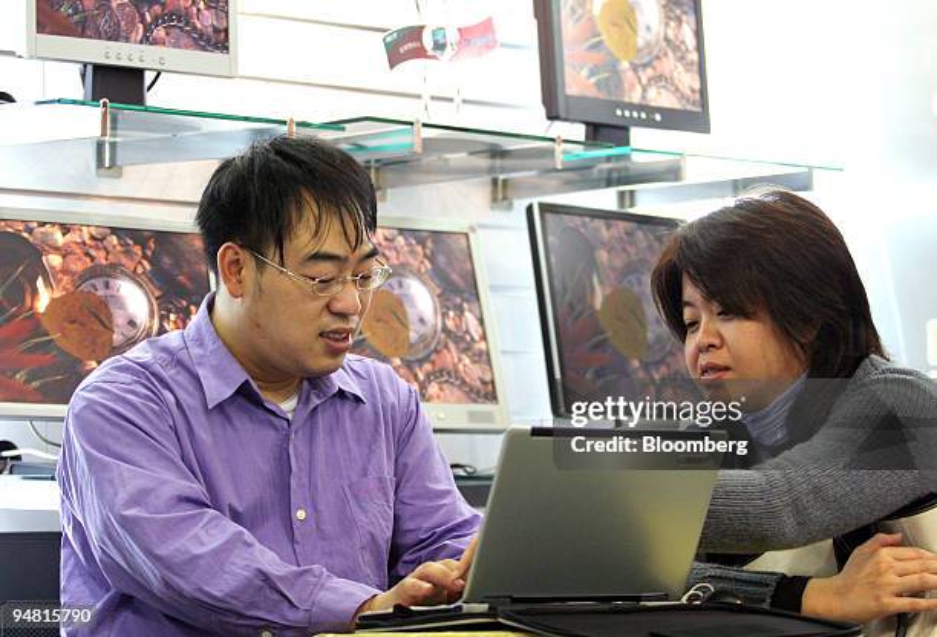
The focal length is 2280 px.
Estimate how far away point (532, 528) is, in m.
2.032
